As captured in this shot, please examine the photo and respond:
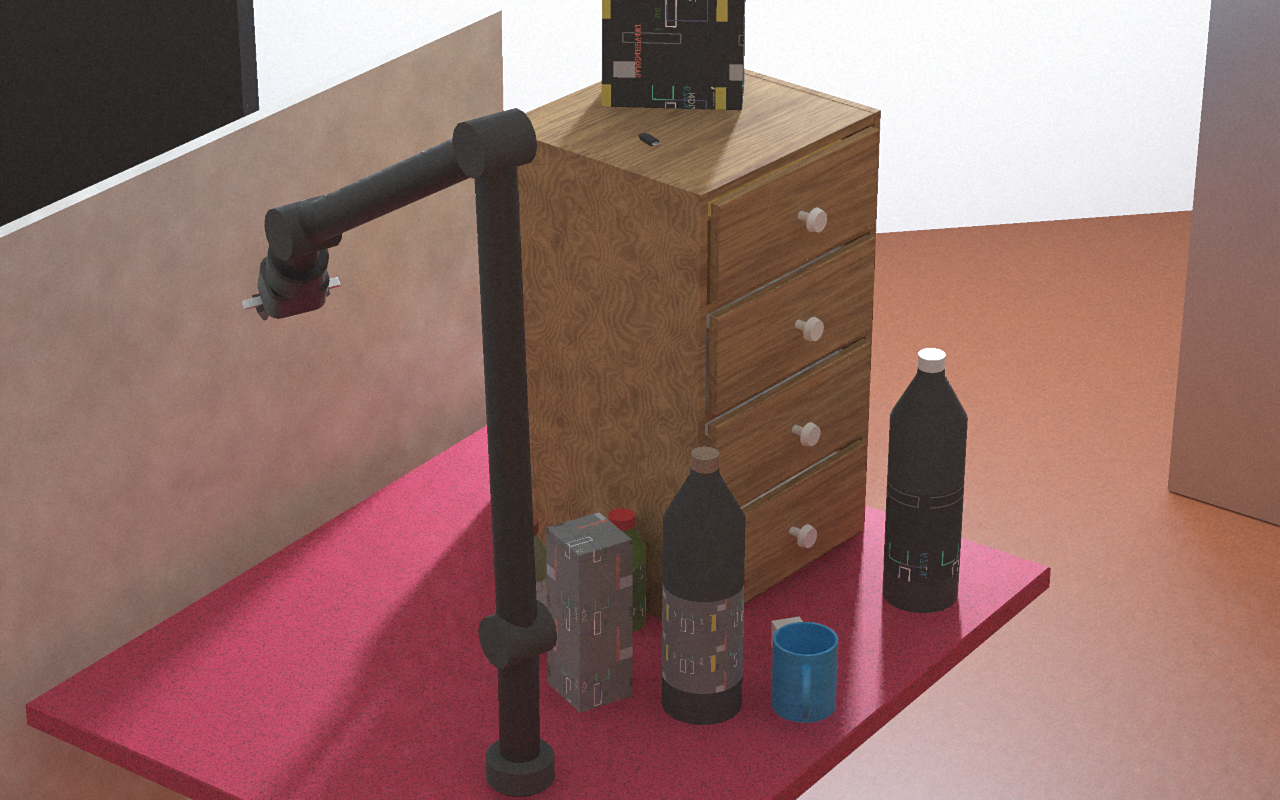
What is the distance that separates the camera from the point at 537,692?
129.24 inches

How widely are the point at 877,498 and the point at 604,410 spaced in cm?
193.0

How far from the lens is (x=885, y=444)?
5.618 metres

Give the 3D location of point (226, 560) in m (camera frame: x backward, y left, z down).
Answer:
(-3.784, 0.495, 0.192)

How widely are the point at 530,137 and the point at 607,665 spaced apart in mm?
692

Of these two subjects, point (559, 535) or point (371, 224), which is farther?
point (371, 224)

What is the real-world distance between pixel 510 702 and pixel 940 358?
0.646m

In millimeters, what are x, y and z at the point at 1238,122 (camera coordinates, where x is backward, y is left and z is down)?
(-5109, -967, -448)

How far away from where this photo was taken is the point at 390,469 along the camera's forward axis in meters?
4.009

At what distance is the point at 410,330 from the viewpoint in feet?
13.005

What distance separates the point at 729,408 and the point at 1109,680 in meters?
1.598

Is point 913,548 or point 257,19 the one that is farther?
point 257,19

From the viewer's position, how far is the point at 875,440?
221.72 inches

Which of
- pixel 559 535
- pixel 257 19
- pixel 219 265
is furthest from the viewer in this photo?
pixel 257 19

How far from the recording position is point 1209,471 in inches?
212.45

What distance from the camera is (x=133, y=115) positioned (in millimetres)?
4479

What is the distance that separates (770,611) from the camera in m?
3.648
